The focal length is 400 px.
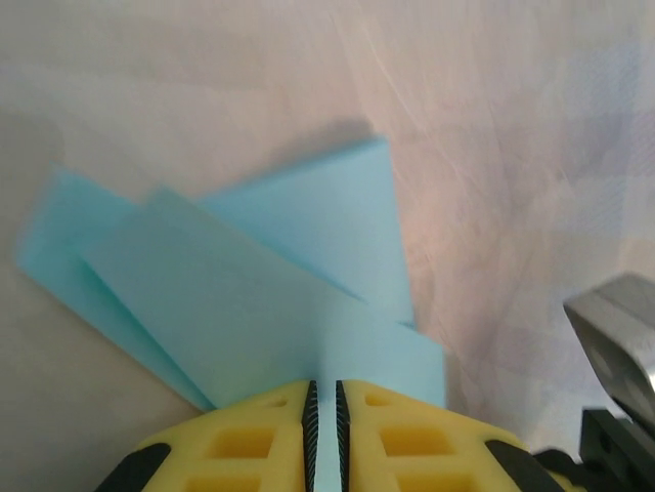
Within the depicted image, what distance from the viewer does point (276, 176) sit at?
82 mm

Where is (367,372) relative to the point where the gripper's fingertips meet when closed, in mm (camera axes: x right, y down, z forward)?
(11, -2, 14)

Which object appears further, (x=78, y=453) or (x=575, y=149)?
(x=575, y=149)

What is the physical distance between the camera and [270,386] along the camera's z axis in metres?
0.085

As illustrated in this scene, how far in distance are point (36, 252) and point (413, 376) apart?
103 millimetres

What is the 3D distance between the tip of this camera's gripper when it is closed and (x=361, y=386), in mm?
14

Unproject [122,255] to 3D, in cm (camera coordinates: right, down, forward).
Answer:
(-3.2, 0.1, 6.5)

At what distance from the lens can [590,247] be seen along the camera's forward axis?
232 millimetres

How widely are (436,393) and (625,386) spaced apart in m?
0.056

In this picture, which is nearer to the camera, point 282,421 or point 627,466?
point 282,421

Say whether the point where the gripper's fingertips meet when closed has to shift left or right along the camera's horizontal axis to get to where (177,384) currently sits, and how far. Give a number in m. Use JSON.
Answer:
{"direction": "left", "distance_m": 0.027}

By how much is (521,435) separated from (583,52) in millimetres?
186

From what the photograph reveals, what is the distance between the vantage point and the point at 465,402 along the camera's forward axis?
0.494ft

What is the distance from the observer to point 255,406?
0.245 feet

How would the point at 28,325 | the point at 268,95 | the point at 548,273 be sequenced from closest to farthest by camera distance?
the point at 28,325
the point at 268,95
the point at 548,273

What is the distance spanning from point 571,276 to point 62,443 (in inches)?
9.19

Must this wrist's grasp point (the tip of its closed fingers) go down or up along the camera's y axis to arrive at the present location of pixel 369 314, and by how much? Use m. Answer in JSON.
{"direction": "up", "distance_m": 0.018}

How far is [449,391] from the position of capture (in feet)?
0.464

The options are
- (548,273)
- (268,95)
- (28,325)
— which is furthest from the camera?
(548,273)

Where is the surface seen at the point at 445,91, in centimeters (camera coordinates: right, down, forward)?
(3.7, -4.6, 11.8)

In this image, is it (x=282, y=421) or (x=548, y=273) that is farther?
(x=548, y=273)

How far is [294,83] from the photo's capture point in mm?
83

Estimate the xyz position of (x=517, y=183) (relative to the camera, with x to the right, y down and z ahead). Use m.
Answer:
(0.077, -0.025, 0.157)

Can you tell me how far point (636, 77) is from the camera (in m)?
0.254

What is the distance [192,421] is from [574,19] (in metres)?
0.216

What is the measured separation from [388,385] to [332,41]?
0.090m

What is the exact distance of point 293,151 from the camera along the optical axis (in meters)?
0.085
